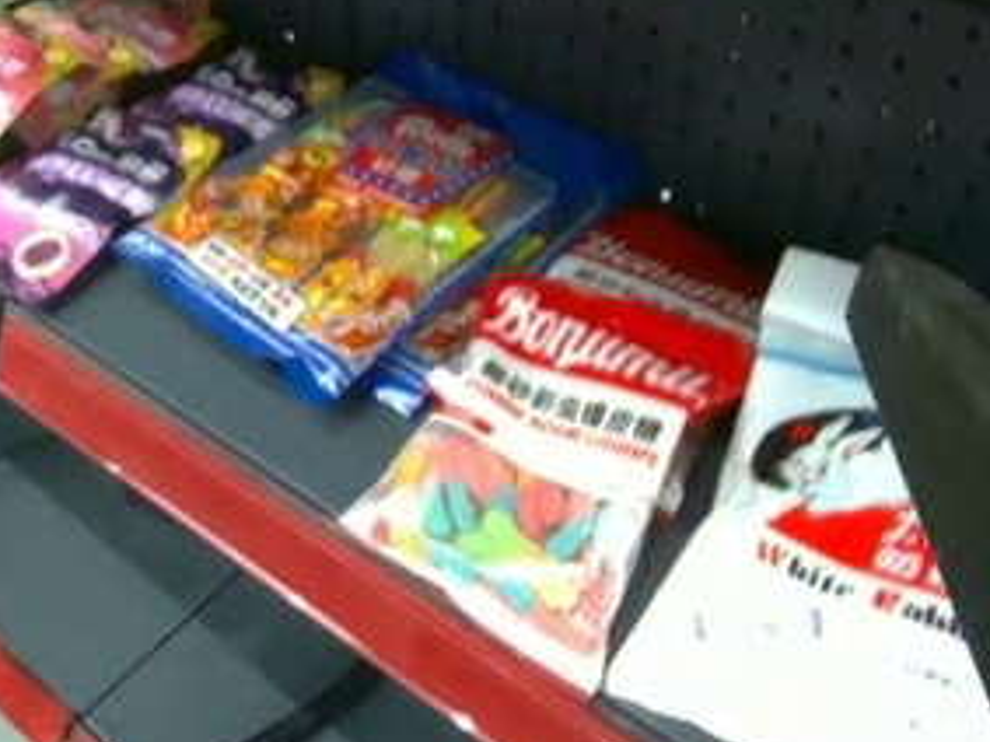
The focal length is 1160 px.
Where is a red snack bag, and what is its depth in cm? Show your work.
Position in the image: (589, 383)
Endpoints: (439, 371), (655, 508)
Size in the image = √((655 − 439)² + (508 − 371)²) = 256 px
Real size ≈ 11.7 cm
Distance = focal length × real size ÷ size in the image = 1160 × 11.7 ÷ 256 = 53.0 cm
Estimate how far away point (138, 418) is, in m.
0.57
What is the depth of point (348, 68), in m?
0.79
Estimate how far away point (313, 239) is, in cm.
60.4
